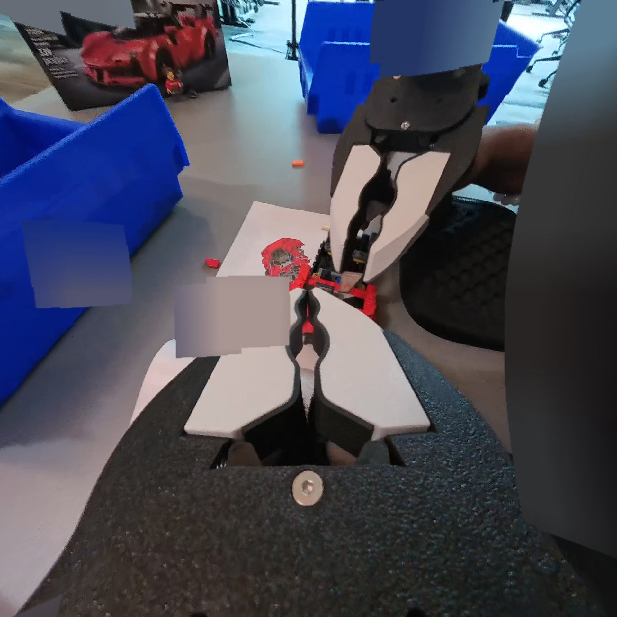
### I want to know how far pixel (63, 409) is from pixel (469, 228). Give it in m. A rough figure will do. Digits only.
0.37

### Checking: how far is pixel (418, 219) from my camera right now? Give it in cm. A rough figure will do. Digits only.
16

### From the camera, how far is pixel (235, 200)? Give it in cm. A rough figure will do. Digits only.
30

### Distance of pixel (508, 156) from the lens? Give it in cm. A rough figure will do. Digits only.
21

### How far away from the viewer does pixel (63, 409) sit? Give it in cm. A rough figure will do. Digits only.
17

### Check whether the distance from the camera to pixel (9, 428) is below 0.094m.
no

